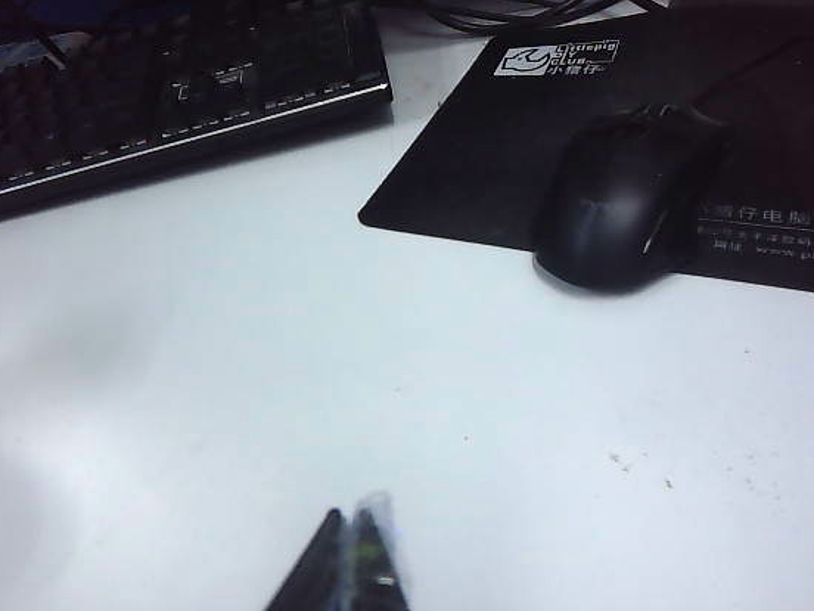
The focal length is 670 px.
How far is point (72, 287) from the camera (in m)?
0.354
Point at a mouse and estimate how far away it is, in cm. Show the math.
Location: (623, 216)
Endpoints: (555, 172), (694, 220)
Size in the image = sqrt((694 - 555)**2 + (220 - 172)**2) = 147 px
Actual size ~ 6.1 cm
Distance = focal length * actual size / size in the image = 670 * 6.1 / 147 = 27.8 cm
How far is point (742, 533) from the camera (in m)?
0.197
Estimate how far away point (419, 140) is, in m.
0.391
